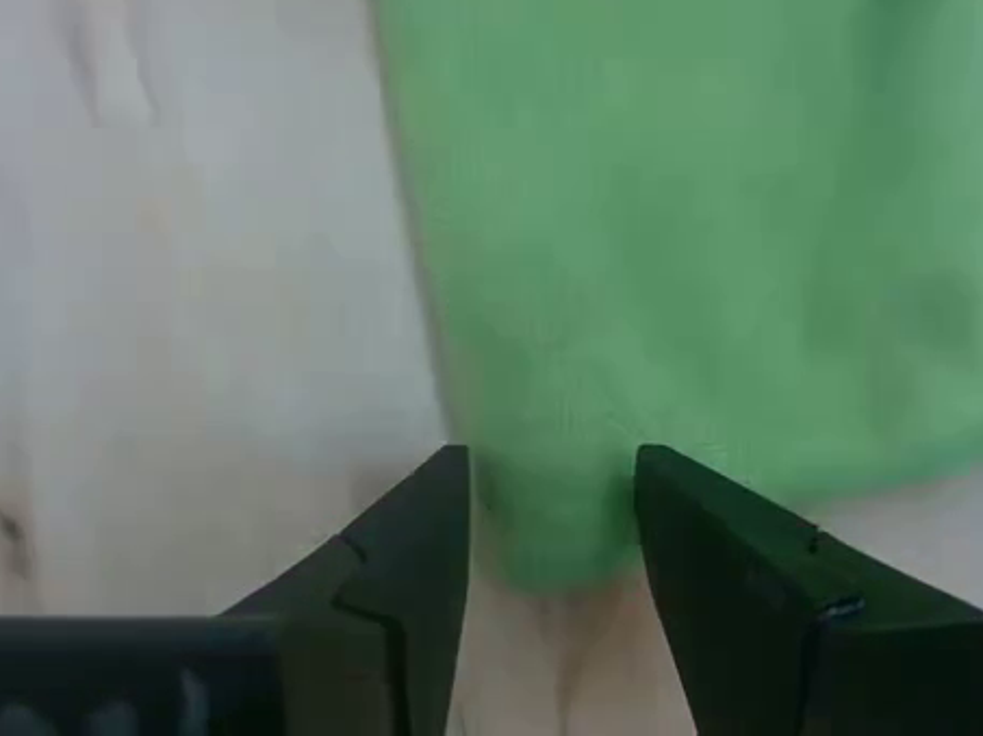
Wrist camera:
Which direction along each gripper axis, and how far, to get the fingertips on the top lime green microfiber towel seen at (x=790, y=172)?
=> right: 0.050 m, then up: 0.039 m, then forward: 0.050 m
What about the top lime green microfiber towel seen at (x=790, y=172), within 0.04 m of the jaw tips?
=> no
